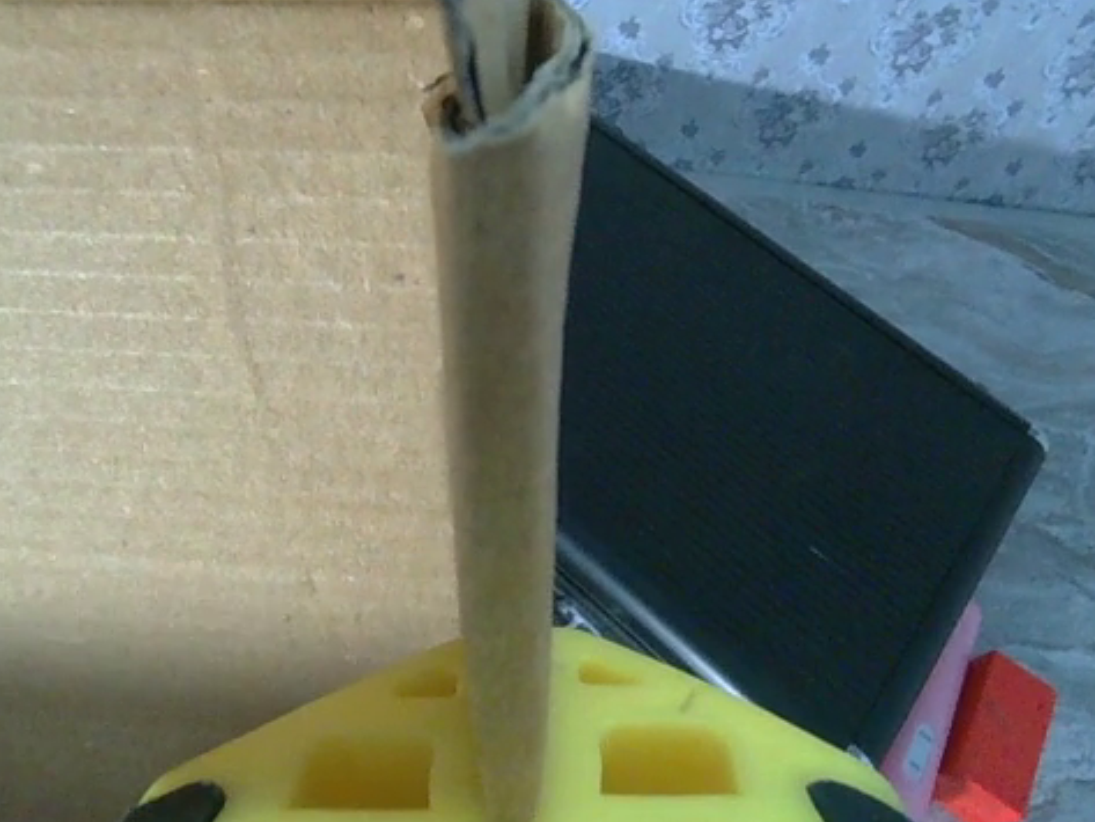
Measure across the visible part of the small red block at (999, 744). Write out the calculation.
Physical span ≈ 3.5 cm
Edge pixels: (952, 731), (1041, 756)
Span in the image = √((1041 − 952)² + (756 − 731)²) = 92 px
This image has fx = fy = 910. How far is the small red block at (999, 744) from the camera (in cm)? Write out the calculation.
Depth = focal length × physical span / span in the image = 910 × 3.5 / 92 = 34.6 cm
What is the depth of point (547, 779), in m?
0.063
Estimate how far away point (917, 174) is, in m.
0.607
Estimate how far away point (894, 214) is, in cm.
58.5
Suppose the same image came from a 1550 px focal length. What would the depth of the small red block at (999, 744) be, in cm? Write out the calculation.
Depth = focal length × physical span / span in the image = 1550 × 3.5 / 92 = 59.0 cm
